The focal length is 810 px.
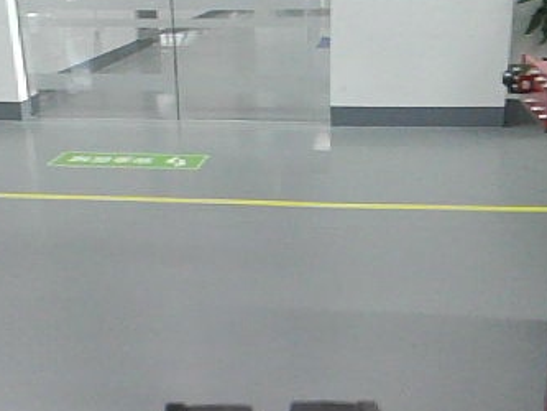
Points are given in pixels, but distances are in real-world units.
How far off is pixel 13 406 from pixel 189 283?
73.7cm

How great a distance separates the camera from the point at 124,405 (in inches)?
71.51

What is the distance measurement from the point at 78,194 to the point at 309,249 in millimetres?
1141

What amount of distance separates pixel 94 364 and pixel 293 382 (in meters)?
0.500

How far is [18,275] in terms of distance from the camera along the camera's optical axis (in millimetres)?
2547

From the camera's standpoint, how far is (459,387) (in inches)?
73.27

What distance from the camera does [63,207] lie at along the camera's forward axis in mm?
3187

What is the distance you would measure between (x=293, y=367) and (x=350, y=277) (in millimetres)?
578

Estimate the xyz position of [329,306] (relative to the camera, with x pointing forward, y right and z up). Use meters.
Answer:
(2.277, 0.157, -0.285)

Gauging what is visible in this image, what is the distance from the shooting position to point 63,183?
3.508 meters

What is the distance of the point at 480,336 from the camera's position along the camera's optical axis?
2.091 meters

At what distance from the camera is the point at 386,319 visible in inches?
86.33

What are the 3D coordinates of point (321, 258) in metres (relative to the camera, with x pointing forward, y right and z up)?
(2.624, 0.154, -0.173)

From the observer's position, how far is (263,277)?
8.165 feet

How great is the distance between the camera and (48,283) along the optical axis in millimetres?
2486

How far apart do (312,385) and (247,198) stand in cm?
145.3

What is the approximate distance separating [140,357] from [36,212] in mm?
1293

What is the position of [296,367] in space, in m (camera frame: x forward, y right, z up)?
(1.956, 0.056, -0.392)

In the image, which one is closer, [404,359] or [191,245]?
[404,359]
